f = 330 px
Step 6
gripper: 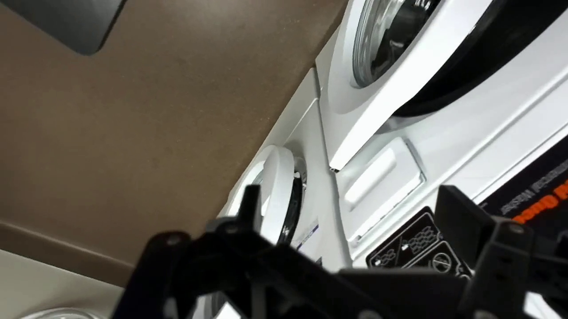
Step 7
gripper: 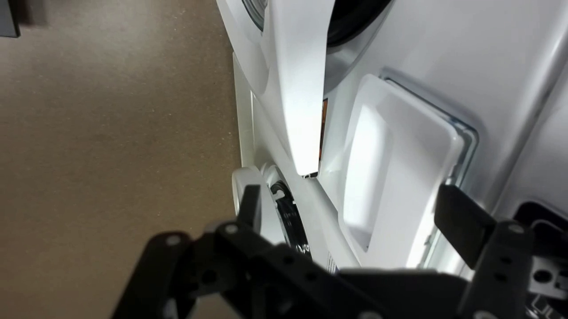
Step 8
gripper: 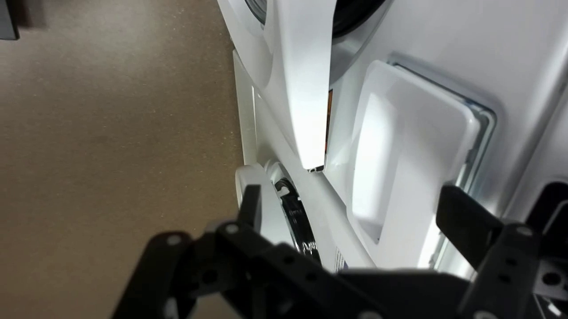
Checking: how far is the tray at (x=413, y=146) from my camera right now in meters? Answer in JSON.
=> {"result_m": 0.173}
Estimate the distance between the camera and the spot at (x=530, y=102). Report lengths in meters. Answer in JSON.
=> {"result_m": 0.126}
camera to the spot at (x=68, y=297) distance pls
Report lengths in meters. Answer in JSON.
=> {"result_m": 1.195}
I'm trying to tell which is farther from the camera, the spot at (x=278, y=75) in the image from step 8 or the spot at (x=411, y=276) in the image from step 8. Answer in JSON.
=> {"result": "spot at (x=278, y=75) in the image from step 8"}
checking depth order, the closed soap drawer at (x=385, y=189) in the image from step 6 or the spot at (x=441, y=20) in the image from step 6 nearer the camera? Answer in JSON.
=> {"result": "spot at (x=441, y=20) in the image from step 6"}
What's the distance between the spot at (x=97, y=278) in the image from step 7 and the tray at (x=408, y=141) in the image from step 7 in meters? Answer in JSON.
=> {"result_m": 1.368}
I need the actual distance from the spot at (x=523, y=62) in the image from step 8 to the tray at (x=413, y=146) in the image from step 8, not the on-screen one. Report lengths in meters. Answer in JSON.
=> {"result_m": 0.061}
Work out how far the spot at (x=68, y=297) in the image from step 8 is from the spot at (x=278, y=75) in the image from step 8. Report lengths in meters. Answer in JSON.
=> {"result_m": 1.362}
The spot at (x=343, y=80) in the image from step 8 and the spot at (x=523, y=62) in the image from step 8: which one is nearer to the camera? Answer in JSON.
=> {"result": "spot at (x=523, y=62) in the image from step 8"}
